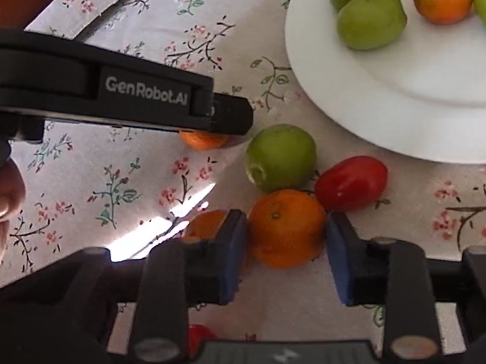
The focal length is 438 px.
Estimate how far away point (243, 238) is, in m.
0.129
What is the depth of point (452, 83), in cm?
19.3
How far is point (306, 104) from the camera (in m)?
0.222
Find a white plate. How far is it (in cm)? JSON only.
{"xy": [408, 112], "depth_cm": 18.7}
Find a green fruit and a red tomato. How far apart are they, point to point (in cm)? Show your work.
Green fruit: at (280, 157), depth ≈ 18.3 cm
Red tomato: at (351, 183), depth ≈ 17.2 cm
Difference in the image plane ≈ 3.0 cm
Depth difference = 18.3 - 17.2 = 1.1 cm
Distance = √(difference in the image plane² + depth difference²) = √(3.0² + 1.1²) = 3.2 cm
